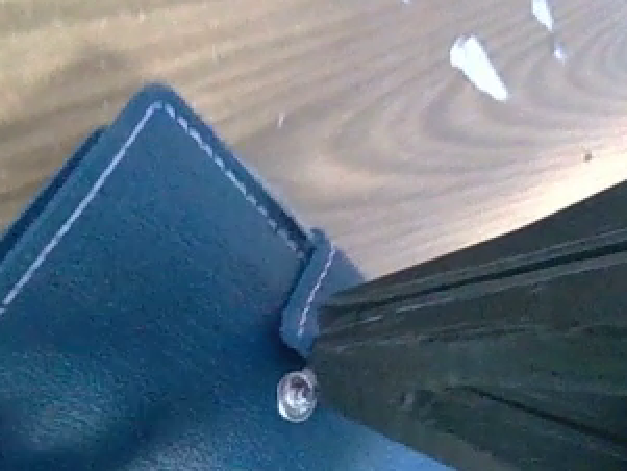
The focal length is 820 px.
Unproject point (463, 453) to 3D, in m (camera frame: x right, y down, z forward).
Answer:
(0.023, 0.033, 0.121)

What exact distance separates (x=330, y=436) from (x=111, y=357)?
43mm

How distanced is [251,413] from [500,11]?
0.434 feet

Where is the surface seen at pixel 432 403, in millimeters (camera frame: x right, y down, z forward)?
(18, 25, 122)

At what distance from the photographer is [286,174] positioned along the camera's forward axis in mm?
168

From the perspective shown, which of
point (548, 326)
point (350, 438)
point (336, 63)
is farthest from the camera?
point (336, 63)

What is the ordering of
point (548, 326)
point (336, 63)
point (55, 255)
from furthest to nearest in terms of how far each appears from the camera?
point (336, 63) > point (55, 255) > point (548, 326)

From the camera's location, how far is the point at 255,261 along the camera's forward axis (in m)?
0.139

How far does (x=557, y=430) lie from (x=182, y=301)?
0.061 m

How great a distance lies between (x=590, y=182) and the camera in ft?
0.772

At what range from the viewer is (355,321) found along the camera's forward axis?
0.122 metres

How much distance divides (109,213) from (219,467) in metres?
0.044

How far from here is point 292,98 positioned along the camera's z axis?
0.558 ft

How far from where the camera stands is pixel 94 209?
12.3 centimetres

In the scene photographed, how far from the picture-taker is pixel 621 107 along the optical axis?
0.814 ft

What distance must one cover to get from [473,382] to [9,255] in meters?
0.067

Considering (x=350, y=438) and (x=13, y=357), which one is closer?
(x=13, y=357)

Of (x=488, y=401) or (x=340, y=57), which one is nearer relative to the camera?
(x=488, y=401)

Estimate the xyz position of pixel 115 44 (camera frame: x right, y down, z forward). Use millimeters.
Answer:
(-34, -33, 147)

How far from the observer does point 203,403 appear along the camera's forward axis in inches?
5.10

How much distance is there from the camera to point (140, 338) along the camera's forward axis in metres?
0.125

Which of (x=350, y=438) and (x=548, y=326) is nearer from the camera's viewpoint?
(x=548, y=326)

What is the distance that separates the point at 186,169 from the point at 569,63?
14.2 cm
